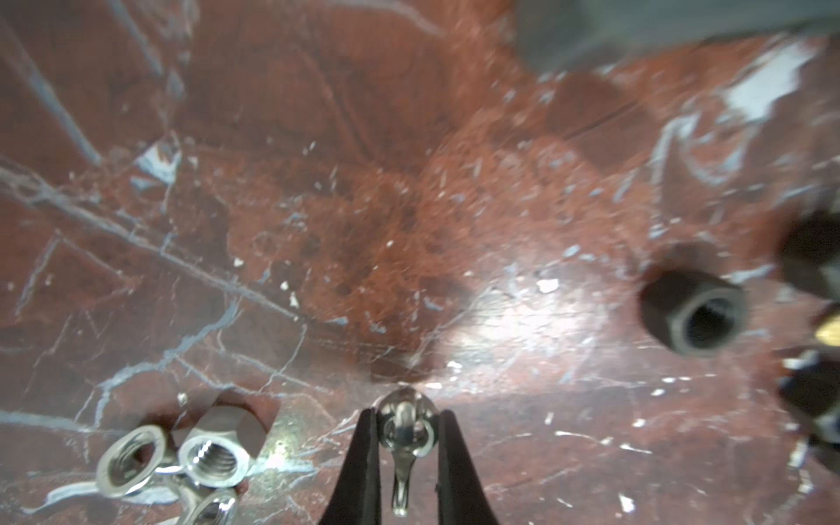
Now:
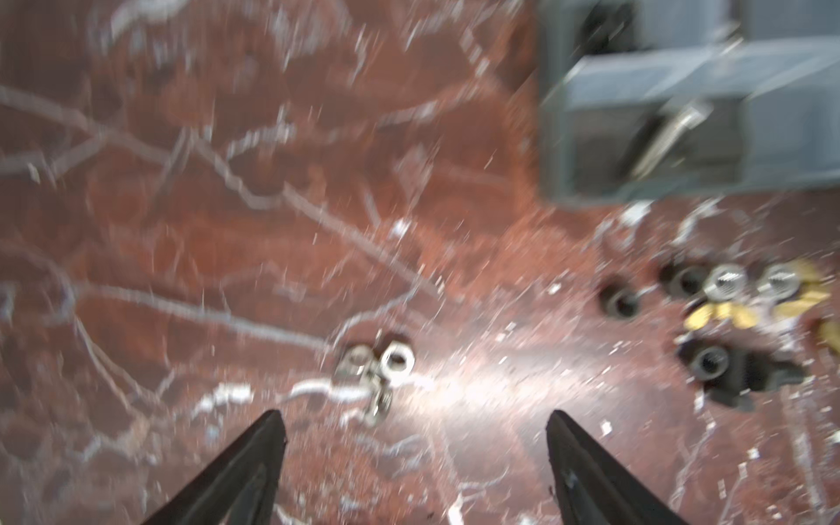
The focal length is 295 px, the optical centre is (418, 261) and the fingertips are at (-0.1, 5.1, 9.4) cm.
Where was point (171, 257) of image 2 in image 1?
out of view
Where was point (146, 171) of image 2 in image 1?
out of view
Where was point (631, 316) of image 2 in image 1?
[712, 342]
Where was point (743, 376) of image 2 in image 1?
out of view
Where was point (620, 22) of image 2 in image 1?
out of view
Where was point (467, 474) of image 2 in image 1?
out of view
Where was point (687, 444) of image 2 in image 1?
[757, 514]
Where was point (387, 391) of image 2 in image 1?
[217, 494]
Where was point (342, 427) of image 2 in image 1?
out of view
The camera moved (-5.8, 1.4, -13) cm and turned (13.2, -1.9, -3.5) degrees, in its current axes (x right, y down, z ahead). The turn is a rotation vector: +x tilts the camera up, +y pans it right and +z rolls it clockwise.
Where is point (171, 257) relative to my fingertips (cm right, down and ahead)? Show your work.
In image 1: out of view, so can't triangulate
Estimated depth ≈ 22.8 cm
Right of the camera = (x − centre x) × depth / focal length = (171 − 418) × 22.8 / 295 = -19.1 cm
Down from the camera = (y − centre y) × depth / focal length = (257 − 261) × 22.8 / 295 = -0.3 cm
Offset = (right, down, depth) − fingertips = (-19.1, -0.3, 22.8) − (-0.1, 5.1, 9.4) = (-19.0, -5.4, 13.4) cm
Between the fingers? no
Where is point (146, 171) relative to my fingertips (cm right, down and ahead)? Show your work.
In image 1: out of view, so can't triangulate
Estimated depth ≈ 22.2 cm
Right of the camera ≈ -20.6 cm
Down from the camera ≈ -6.3 cm
Offset = (right, down, depth) − fingertips = (-20.6, -6.3, 22.2) − (-0.1, 5.1, 9.4) = (-20.5, -11.4, 12.8) cm
Between the fingers? no
